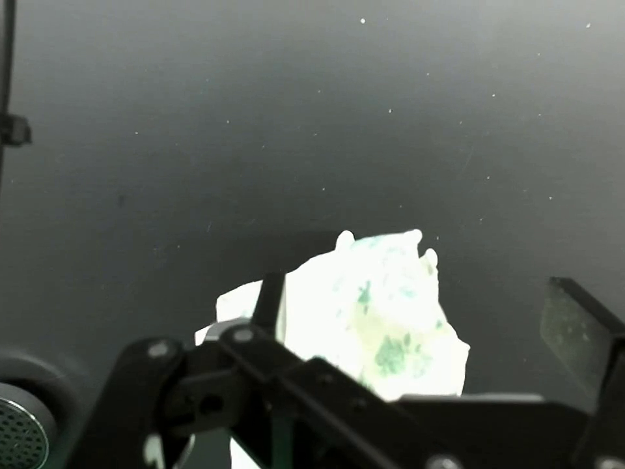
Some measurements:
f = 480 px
The point at (x=532, y=118) lies at roughly 33cm from the camera.
Relative to the point at (x=575, y=298), the point at (x=300, y=31) is further back by 18cm.
Between the point at (x=16, y=284) and the point at (x=300, y=31), the distance is 30cm.
The photo places the point at (x=504, y=118) at a depth of 33cm.
Judging by eye, the point at (x=127, y=260) is 38cm from the camera.
The point at (x=16, y=284) appears at a camera distance of 39cm.
The 3D distance between the point at (x=532, y=118) and the point at (x=217, y=349) comes to 30cm.
The depth of the point at (x=217, y=349) is 11cm.
